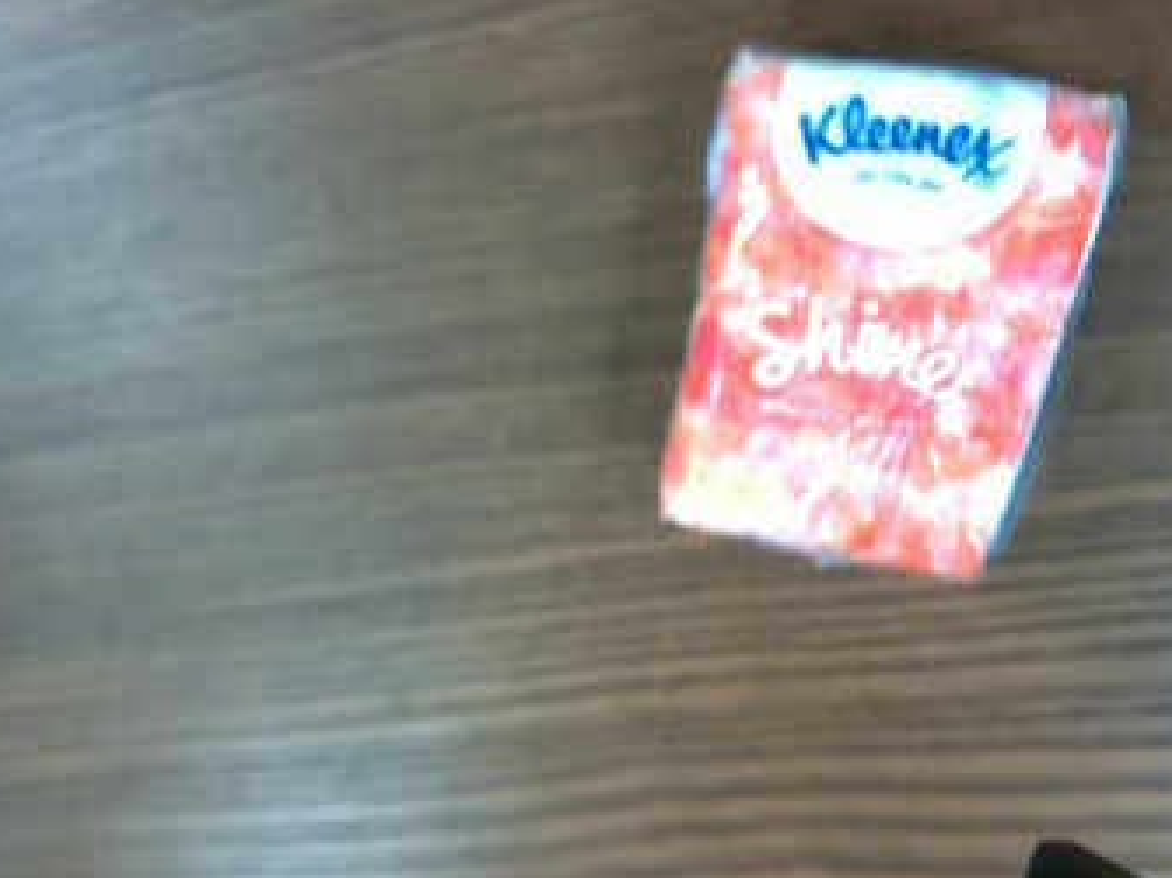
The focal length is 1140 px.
Someone sees this photo reflected in a mirror. Which half, right or left, should they look at to find the orange Kleenex tissue pack?
left
Would turning the camera left swing it toward or away from the orange Kleenex tissue pack?
away from
